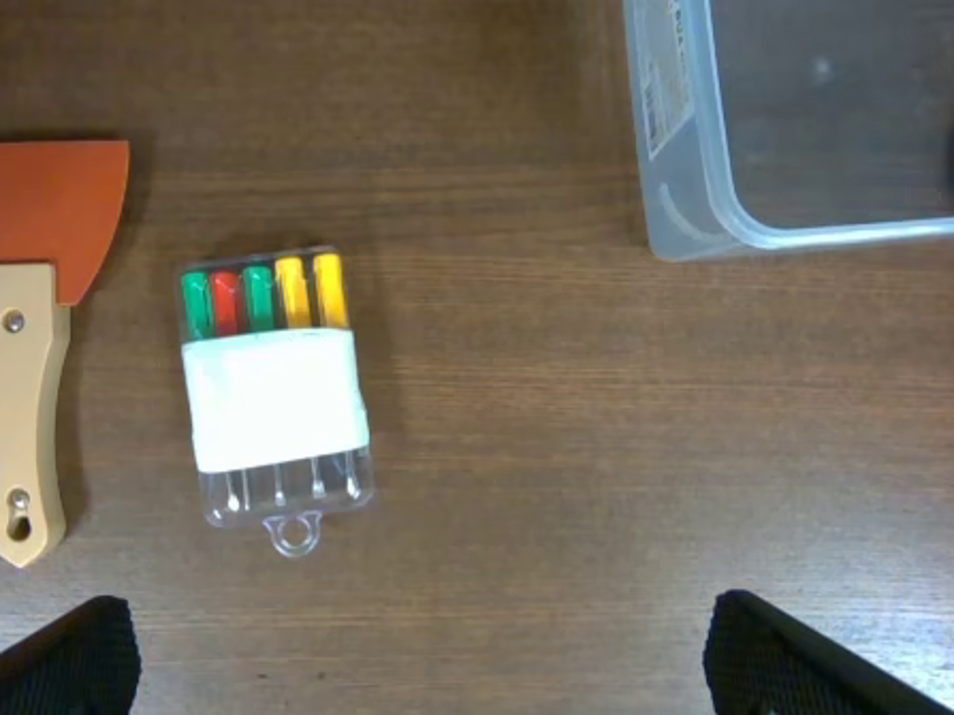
fingertip distance (the scraper at (18, 323))	270mm.
